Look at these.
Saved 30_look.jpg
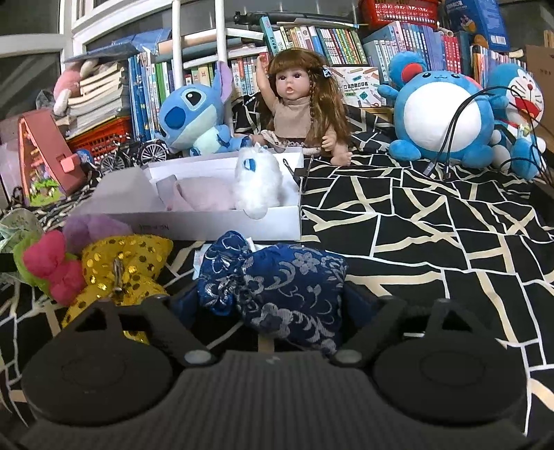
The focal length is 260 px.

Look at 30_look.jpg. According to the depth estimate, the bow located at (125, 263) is 17.0 cm from the camera.
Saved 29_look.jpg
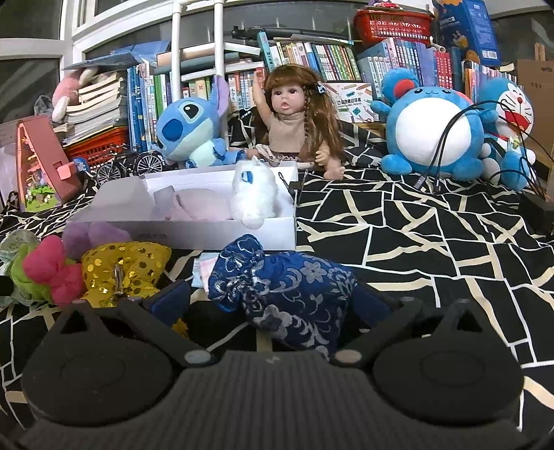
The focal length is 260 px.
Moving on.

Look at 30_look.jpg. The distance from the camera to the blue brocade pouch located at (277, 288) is 13.8 cm.
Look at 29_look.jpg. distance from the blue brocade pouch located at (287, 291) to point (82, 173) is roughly 68.9 cm
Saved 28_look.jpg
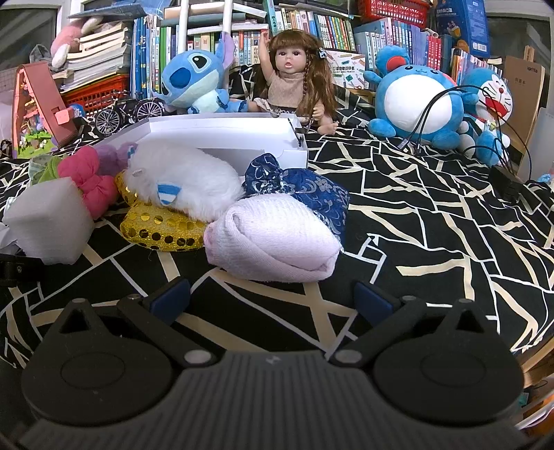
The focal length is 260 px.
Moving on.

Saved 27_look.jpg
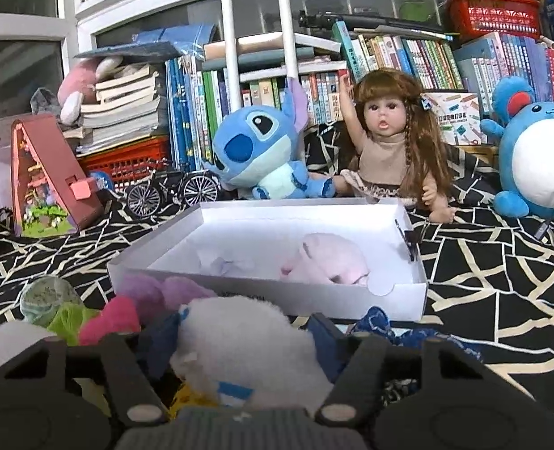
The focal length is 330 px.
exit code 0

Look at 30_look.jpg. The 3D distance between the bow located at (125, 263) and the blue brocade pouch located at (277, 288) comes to 11.9 cm.
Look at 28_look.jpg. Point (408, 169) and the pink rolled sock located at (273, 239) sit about 30.6 cm from each other.
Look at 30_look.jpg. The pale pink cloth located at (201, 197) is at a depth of 25.4 cm.
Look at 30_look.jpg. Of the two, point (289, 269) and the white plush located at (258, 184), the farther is the white plush located at (258, 184).
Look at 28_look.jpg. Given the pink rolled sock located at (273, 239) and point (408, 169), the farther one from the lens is point (408, 169).
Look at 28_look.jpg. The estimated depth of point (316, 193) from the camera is 19.9 cm.
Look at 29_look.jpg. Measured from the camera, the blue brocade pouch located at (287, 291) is 14.2 cm away.
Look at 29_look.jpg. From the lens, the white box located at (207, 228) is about 24.1 cm away.
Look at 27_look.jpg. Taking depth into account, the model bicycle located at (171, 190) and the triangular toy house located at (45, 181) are 25.9 cm apart.
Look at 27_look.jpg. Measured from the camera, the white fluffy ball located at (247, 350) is 13.1 cm away.
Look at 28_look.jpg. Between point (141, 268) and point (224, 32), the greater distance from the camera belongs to point (224, 32).
